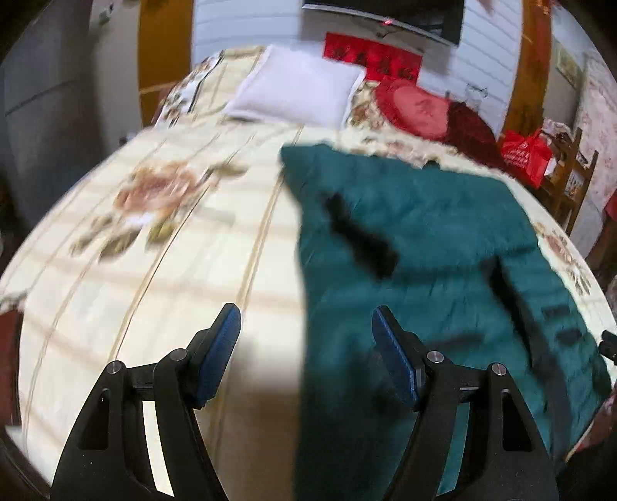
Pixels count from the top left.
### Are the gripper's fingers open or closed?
The gripper's fingers are open.

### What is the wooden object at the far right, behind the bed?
It is a wooden chair.

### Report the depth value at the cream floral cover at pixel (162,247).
Its depth is about 23.9 centimeters.

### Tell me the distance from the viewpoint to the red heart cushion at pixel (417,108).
It's 85.9 centimeters away.

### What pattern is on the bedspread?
It has flowers and crossing lines on a cream background.

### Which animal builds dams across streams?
The beaver

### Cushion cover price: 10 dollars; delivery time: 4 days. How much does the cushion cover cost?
10 dollars

